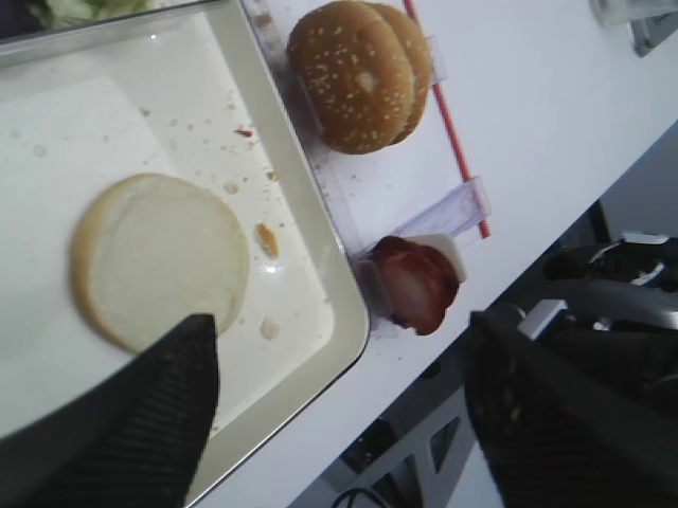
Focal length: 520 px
Find which of the tray near (156, 103) and the red strip near (441, 101) is closer to the robot's fingertips.
A. the red strip B. the tray
=> B
